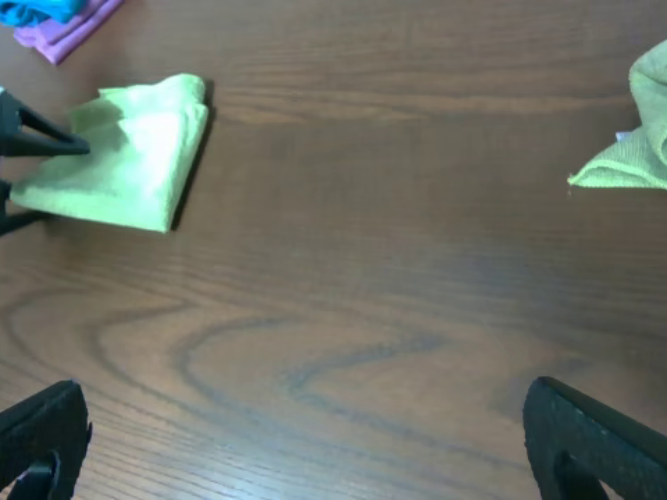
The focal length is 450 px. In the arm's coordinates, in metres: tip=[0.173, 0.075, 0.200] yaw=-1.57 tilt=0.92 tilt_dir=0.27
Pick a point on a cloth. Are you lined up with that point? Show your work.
Cloth: pixel (116, 186)
Spot straight below the gripper: (412, 447)
Error right in the image ≈ -0.239 m
Error up in the image ≈ 0.216 m
Image right, in the arm's axes = (cos(yaw), sin(yaw)) = (cos(-1.57), sin(-1.57)) = (0.001, -1.000)
Image up, in the arm's axes = (-sin(yaw), cos(yaw)) = (1.000, 0.001)
Move = error right * image right + error up * image up = -0.239 * (0.001, -1.000) + 0.216 * (1.000, 0.001) = (0.216, 0.239) m
New position = tip + move = (0.173, 0.075) + (0.216, 0.239) = (0.389, 0.314) m
Length of the move = sqrt(0.216^2 + 0.239^2) = 0.322 m
Lined up (within 0.02 m)? 0.322 >= 0.02, so no
